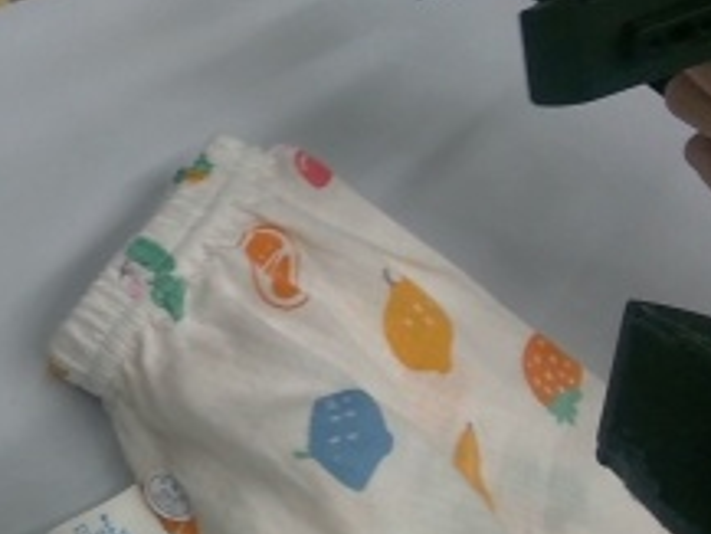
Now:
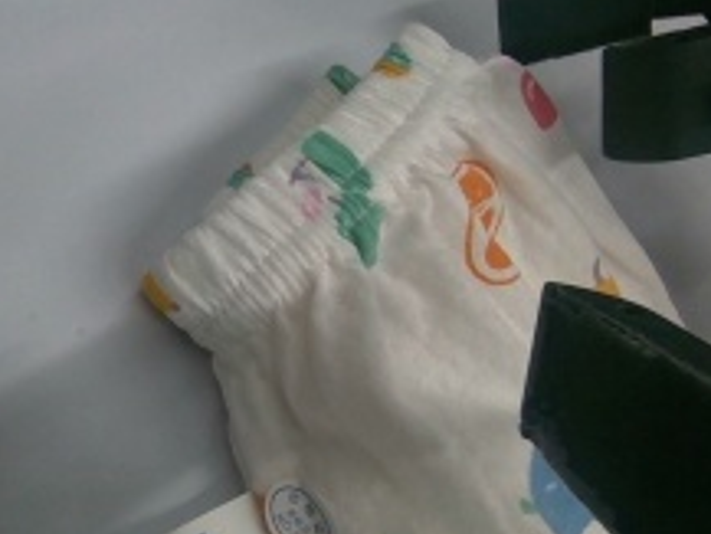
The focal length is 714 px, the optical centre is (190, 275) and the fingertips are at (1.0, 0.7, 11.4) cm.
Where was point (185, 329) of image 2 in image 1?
[79, 385]
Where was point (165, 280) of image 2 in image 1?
[55, 357]
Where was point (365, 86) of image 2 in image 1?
[176, 194]
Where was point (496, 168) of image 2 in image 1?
[283, 227]
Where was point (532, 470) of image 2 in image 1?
[311, 431]
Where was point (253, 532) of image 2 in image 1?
[140, 508]
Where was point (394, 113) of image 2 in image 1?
[195, 209]
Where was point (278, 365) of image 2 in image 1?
[133, 396]
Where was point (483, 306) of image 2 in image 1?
[264, 329]
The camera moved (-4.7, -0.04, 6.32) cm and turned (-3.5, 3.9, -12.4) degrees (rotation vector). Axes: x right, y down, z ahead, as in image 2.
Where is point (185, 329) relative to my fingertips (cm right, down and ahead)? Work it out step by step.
Match in image 1: (79, 385)
Lens distortion: small
With the camera's turn undone = (79, 385) rotated by (3.5, -3.9, 12.4) degrees = (13, 310)
Parallax in x = 13 - 185 = -172 px
Pixels from centre = 13 - 190 = -177 px
Depth = (focal length × move right - pixels from centre × move ahead) / parallax = (714 × (-4.7) - (-177) × 6.32) / (-172) = (-3355.8 - (-1118.64)) / (-172) = -2237.16 / (-172) = 13.0 cm
Right of the camera = (x - centre x) × depth / focal length = (185 - 190) × 13.0 / 714 = -0.1 cm
Down from the camera = (y - centre y) × depth / focal length = (329 - 275) × 13.0 / 714 = 1.0 cm
Offset = (right, down, depth) - fingertips = (-0.1, 1.0, 13.0) - (1.0, 0.7, 11.4) = (-1.1, 0.3, 1.6) cm
Between the fingers? no
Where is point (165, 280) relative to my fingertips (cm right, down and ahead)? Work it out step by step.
Match in image 1: (55, 357)
Lens distortion: small
With the camera's turn undone = (55, 357) rotated by (3.5, -3.9, 12.4) degrees = (-5, 278)
Parallax in x = -5 - 165 = -170 px
Pixels from centre = -5 - 190 = -195 px
Depth = (focal length × move right - pixels from centre × move ahead) / parallax = (714 × (-4.7) - (-195) × 6.32) / (-170) = (-3355.8 - (-1232.4)) / (-170) = -2123.4 / (-170) = 12.5 cm
Right of the camera = (x - centre x) × depth / focal length = (165 - 190) × 12.5 / 714 = -0.4 cm
Down from the camera = (y - centre y) × depth / focal length = (280 - 275) × 12.5 / 714 = 0.1 cm
Offset = (right, down, depth) - fingertips = (-0.4, 0.1, 12.5) - (1.0, 0.7, 11.4) = (-1.4, -0.6, 1.1) cm
Between the fingers? maybe
